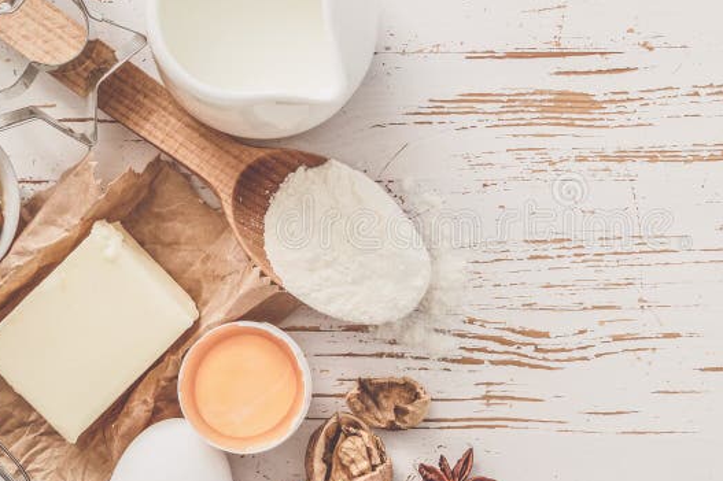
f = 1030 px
Question: Can you tell how far the walnut at (x=347, y=467) is from the camera? Report lengths in inches.
Answer: I'd say 14.5 inches.

Question: how long is the butter block
Report lengths in inches.
Answer: It comes to about 2.6 inches.

Question: Edge to edge, how wide is the butter block? Report lengths in inches.
Answer: 1.8 inches wide.

Question: distance from camera to the white ceramic milk pitcher? Report lengths in inches.
Answer: Close to 13.4 inches.

Question: Give the 3D distance separating the walnut at (x=347, y=467) and the butter block at (x=89, y=330). Report lengths in inches.
Answer: I'd say 4.0 inches.

